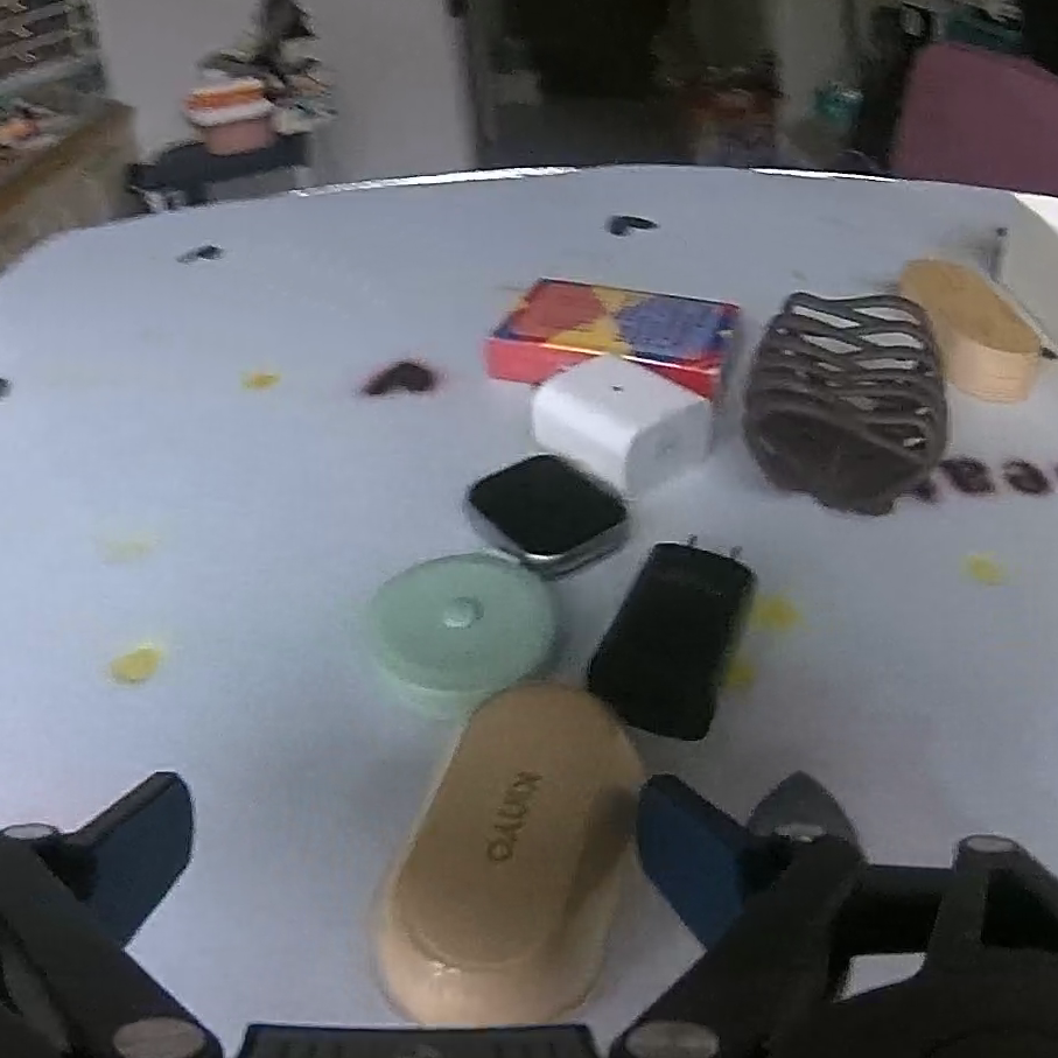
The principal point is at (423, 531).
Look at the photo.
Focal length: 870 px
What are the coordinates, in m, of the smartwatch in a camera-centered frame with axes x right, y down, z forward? (0.038, -0.022, 0.252)
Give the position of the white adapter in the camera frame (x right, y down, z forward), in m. (0.062, -0.049, 0.256)
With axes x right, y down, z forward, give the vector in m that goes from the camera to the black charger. (0.060, 0.012, 0.199)
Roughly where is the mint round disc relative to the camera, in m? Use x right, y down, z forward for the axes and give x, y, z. (0.011, 0.011, 0.218)
